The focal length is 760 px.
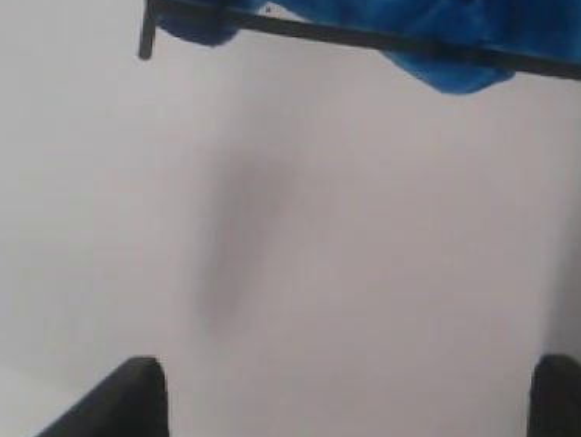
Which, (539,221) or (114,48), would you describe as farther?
(114,48)

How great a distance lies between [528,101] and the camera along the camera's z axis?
125mm

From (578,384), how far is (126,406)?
2.37 inches

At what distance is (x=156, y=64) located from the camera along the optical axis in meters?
0.142

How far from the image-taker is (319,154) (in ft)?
0.438

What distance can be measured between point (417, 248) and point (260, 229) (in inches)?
1.10

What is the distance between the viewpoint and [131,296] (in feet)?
0.465

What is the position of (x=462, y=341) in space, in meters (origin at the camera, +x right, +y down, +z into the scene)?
(0.029, 0.021, 0.127)

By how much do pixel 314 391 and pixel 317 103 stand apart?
0.164 feet

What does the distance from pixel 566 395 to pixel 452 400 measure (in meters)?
0.029

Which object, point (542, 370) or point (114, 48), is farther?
point (114, 48)

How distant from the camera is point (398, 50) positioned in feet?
0.419

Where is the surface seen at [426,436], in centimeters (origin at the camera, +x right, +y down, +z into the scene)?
(2.3, 3.6, 12.8)

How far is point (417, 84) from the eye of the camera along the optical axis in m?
0.129

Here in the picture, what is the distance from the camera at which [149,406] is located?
0.109m

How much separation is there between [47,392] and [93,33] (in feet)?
0.220

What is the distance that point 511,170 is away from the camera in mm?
125

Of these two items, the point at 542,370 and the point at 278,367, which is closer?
the point at 542,370

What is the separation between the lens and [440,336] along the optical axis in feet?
0.418

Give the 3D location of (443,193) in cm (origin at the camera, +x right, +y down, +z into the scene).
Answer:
(2.6, -0.4, 12.8)
